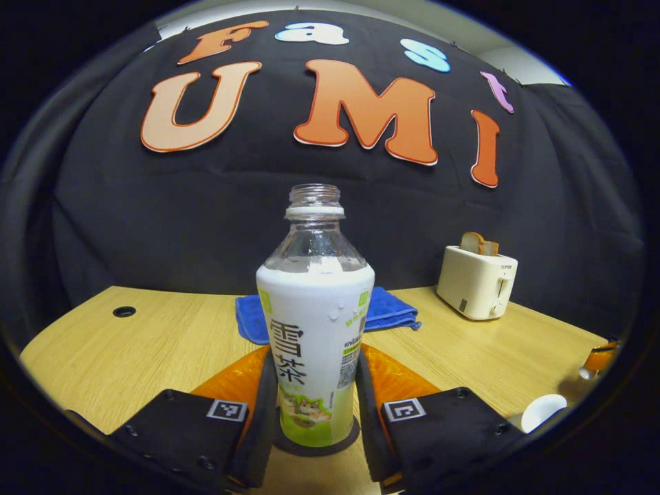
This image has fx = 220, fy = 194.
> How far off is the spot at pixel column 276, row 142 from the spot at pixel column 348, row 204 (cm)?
12.3 cm
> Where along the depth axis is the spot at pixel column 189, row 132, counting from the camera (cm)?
20.1 cm
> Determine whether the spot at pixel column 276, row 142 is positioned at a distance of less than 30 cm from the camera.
yes
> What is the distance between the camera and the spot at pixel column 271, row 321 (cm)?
8.9 cm
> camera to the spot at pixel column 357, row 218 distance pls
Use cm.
27.2 cm
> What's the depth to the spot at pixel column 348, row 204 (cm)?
26.4 cm
